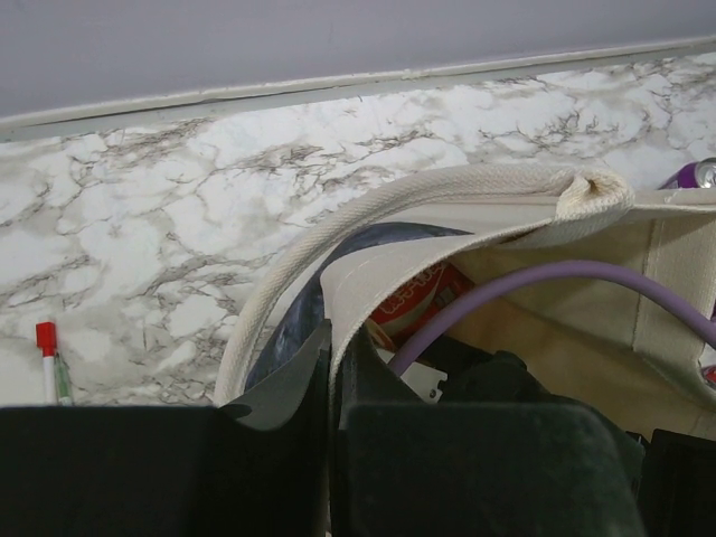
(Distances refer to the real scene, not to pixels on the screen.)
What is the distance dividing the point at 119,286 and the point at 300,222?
0.201 meters

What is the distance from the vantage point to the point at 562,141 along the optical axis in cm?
57.2

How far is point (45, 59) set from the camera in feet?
1.527

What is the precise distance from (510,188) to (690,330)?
10.6 cm

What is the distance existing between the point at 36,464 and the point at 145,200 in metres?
0.517

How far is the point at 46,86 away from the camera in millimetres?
493

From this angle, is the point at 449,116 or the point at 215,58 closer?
the point at 215,58

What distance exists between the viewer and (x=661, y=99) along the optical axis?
614 mm

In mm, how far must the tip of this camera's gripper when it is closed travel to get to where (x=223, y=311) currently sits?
333

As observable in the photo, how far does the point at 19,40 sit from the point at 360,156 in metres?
0.370

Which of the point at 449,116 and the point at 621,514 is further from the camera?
the point at 449,116

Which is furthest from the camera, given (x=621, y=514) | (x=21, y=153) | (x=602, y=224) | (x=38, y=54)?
(x=21, y=153)

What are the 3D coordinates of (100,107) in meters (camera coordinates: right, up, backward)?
(-0.317, 0.201, -0.524)

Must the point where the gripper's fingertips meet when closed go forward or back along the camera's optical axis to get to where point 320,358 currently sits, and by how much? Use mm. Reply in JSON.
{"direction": "back", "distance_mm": 45}

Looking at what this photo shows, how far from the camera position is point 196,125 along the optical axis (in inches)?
20.88

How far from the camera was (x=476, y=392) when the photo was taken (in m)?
0.207

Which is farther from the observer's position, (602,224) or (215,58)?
(215,58)

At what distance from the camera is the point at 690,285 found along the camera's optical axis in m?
0.180

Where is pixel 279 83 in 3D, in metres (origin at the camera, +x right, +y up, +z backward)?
(-0.107, 0.246, -0.561)

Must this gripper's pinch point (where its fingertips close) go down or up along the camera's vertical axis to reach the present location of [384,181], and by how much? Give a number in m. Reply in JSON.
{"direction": "up", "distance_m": 0.129}

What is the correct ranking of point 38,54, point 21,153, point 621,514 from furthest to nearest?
point 21,153 > point 38,54 > point 621,514

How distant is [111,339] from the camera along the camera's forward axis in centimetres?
43.2

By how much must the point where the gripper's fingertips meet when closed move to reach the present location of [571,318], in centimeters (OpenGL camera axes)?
(12.3, -0.6, -9.3)

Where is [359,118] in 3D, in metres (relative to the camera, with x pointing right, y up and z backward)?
(-0.003, 0.198, -0.556)

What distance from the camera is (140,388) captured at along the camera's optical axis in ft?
1.372

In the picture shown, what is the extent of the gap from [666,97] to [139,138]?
0.710 meters

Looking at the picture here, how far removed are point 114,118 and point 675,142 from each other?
727 mm
